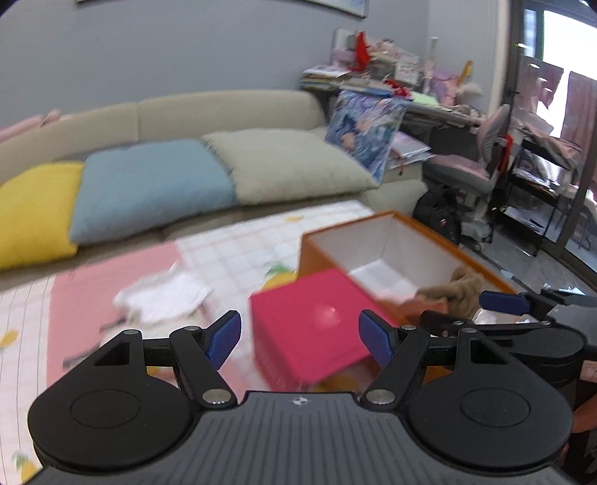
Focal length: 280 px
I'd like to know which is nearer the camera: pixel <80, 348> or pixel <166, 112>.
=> Pixel <80, 348> is nearer the lens.
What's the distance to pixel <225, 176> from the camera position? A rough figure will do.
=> It's about 66 centimeters away.
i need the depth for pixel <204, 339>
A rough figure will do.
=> I'd estimate 10 centimeters.
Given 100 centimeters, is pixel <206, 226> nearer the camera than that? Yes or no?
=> yes
